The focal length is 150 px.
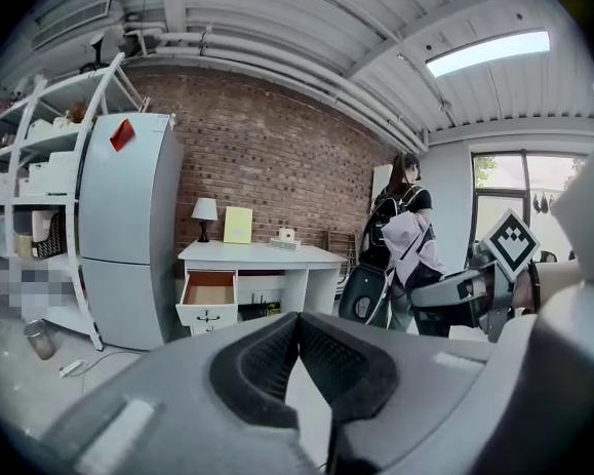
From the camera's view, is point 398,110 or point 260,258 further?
point 398,110

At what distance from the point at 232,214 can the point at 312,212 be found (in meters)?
0.86

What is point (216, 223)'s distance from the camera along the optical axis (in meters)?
1.36

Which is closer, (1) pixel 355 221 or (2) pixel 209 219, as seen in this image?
(2) pixel 209 219

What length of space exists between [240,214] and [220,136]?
78.1 cm

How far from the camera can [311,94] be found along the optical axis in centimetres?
142.7

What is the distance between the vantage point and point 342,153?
1752 millimetres

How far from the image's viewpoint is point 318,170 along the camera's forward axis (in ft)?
5.49

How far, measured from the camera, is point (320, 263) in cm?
120.6

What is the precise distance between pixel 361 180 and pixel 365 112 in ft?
2.87

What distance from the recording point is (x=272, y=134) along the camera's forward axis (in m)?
1.41

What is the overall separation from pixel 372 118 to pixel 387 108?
27.8cm

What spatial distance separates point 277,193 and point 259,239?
1.667 ft

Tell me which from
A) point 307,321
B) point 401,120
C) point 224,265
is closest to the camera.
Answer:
point 307,321

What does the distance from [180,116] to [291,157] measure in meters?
1.20

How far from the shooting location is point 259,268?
1.01 metres

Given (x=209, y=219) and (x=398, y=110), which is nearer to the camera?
(x=209, y=219)

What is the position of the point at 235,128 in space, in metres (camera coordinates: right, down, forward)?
(-0.591, -1.050, 1.259)

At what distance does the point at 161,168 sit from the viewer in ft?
2.39

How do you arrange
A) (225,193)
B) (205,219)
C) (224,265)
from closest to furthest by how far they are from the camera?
(224,265), (205,219), (225,193)

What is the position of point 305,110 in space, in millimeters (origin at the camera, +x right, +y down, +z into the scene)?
(94, -1448, 1473)

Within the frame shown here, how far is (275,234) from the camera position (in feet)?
5.29

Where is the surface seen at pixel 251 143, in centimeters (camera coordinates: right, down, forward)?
(-44.0, -92.3, 134.9)
